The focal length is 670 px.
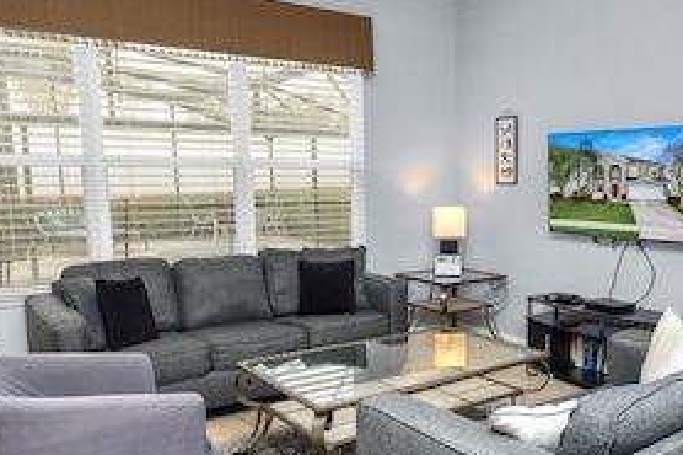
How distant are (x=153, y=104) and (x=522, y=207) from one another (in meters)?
2.67

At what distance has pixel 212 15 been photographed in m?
4.57

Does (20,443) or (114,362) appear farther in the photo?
(114,362)

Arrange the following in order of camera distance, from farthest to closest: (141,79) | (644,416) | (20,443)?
(141,79), (20,443), (644,416)

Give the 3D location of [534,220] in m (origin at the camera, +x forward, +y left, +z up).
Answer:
(4.94, -1.49, 0.05)

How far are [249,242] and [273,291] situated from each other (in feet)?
1.62

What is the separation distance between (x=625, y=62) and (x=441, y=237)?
187cm

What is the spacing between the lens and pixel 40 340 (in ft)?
12.6

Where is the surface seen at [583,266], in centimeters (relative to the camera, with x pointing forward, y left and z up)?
(452, -173, -28)

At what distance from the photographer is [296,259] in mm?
4695

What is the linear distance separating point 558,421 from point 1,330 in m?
3.51

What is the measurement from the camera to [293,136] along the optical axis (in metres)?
5.02

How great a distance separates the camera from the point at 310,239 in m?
5.13

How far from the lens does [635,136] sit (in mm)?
4030

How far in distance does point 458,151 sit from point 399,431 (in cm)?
417

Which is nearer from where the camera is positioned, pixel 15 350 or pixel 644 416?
pixel 644 416

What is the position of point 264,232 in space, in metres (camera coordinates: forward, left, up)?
(4.96, 0.51, -0.05)

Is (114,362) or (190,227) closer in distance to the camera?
(114,362)

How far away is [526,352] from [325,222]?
2.23 metres

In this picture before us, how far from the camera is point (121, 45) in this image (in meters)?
4.41

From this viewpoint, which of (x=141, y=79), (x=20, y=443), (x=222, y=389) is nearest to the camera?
(x=20, y=443)

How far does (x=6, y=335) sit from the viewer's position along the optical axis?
4175mm

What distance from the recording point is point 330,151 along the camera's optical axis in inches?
204
